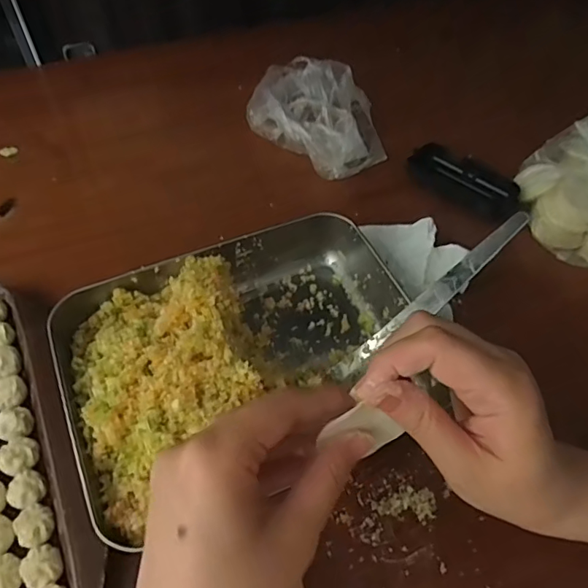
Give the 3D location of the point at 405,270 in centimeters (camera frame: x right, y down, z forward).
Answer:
(10.0, -2.1, 44.9)

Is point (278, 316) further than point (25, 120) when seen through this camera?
No

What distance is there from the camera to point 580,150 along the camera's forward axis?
0.50 meters

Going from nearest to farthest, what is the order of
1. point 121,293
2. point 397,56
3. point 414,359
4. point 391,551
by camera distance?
point 414,359 → point 391,551 → point 121,293 → point 397,56

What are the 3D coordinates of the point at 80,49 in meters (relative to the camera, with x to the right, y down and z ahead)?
(-0.316, -0.361, 0.743)

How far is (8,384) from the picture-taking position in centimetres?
36.4

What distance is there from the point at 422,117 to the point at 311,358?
77.7 centimetres

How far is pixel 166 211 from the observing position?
19.84 inches

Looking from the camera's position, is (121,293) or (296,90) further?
(296,90)

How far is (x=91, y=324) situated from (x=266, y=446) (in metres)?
0.23

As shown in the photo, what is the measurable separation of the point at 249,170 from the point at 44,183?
8.37 inches

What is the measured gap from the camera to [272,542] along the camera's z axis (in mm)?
196

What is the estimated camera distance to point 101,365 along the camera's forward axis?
0.34 metres

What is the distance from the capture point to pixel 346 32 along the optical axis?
2.872 ft

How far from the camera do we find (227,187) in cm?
53.6

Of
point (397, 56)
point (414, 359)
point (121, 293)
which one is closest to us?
point (414, 359)

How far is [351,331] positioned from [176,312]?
14.8 cm

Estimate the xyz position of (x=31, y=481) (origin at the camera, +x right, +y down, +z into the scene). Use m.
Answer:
(-0.170, 0.122, 0.326)

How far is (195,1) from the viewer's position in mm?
749

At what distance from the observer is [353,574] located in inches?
12.52

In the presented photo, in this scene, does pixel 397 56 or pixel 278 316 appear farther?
pixel 397 56

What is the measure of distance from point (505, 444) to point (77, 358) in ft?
0.92

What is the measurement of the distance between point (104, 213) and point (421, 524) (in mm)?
391
